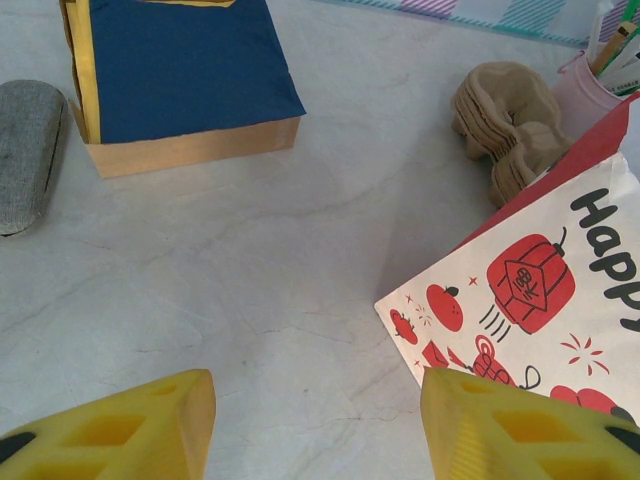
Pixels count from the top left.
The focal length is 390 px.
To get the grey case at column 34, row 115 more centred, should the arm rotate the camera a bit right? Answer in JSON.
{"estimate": "no"}
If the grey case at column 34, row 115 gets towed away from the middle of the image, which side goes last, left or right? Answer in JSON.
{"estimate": "right"}
